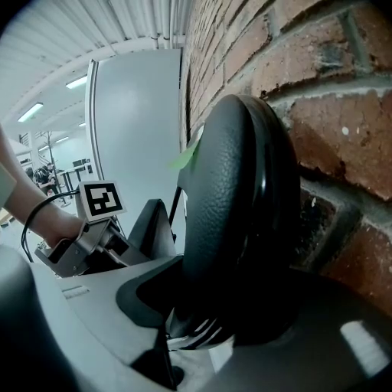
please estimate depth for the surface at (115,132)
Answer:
roughly 53.3 cm
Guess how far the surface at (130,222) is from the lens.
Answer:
roughly 76.8 cm
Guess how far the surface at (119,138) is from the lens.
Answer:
roughly 55.0 cm
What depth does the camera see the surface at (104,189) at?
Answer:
roughly 16.0 cm
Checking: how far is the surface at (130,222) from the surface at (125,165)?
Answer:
roughly 39.6 cm
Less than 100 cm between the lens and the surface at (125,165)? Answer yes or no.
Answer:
yes
